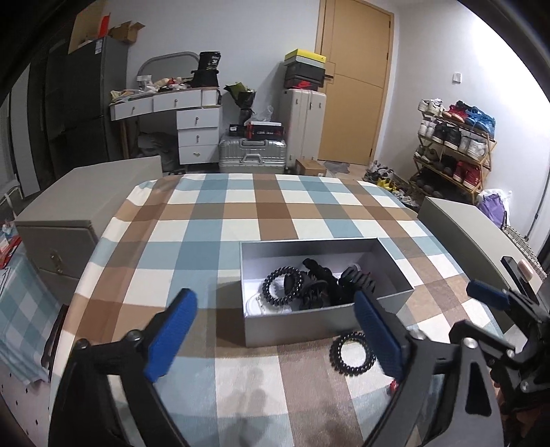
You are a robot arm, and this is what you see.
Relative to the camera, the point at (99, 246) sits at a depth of twenty-seven centimetres.
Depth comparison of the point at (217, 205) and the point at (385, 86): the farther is the point at (385, 86).
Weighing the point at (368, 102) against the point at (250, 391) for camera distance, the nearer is the point at (250, 391).
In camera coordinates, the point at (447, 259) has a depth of thirty-four centimetres.
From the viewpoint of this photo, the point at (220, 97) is one hundred fifty-one centimetres away.
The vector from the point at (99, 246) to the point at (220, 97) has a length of one hundred seventy-four centimetres.
